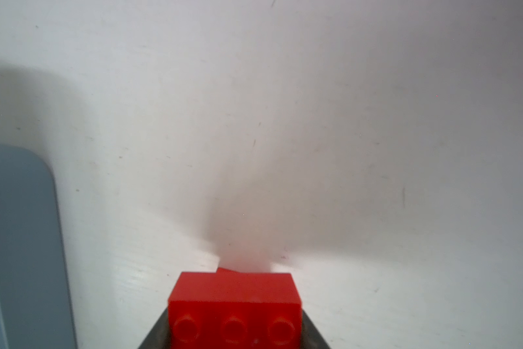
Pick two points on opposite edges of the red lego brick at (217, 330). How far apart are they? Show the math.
Actual span ≈ 4.1 cm
Edges: (171, 330), (300, 330)
Span in pixels = 300 − 171 = 129 px
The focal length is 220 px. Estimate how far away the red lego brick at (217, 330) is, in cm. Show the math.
Distance = focal length × actual span ÷ span in pixels = 220 × 4.1 ÷ 129 = 7.0 cm
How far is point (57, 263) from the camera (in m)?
0.132
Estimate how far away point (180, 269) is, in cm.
12.9
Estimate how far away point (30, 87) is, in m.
0.119
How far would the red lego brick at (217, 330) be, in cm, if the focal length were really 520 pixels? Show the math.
Distance = focal length × actual span ÷ span in pixels = 520 × 4.1 ÷ 129 = 16.5 cm
